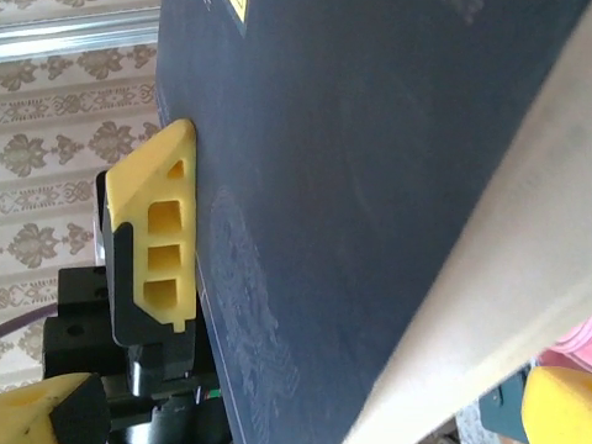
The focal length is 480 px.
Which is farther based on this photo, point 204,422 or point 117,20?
point 117,20

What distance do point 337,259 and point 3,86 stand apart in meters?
0.854

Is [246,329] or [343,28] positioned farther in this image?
[246,329]

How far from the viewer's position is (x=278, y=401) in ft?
0.309

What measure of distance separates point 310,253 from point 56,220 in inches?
29.65

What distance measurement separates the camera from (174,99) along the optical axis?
0.178 metres

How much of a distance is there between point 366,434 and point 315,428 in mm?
13

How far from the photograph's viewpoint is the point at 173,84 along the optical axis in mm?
179

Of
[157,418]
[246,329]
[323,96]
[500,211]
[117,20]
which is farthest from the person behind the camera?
[117,20]

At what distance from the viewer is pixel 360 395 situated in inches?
2.62

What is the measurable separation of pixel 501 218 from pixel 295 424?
2.37 inches

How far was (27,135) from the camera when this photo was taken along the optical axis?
29.42 inches

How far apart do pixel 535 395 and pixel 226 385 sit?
7.5 cm

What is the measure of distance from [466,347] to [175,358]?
12.4 cm

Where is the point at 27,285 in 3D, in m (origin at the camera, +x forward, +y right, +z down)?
(0.720, -0.397, 0.094)

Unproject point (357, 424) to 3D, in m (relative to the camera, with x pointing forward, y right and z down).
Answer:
(0.068, 0.009, 0.029)

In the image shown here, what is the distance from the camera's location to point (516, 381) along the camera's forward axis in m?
0.459

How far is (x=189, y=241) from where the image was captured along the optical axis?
15.4cm

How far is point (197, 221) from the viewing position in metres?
0.151

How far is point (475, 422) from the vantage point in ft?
1.980

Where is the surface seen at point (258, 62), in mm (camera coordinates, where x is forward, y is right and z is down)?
(93, -7, -31)

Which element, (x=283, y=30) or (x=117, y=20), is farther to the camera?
(x=117, y=20)

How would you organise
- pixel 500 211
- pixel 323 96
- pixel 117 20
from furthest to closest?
pixel 117 20 → pixel 323 96 → pixel 500 211
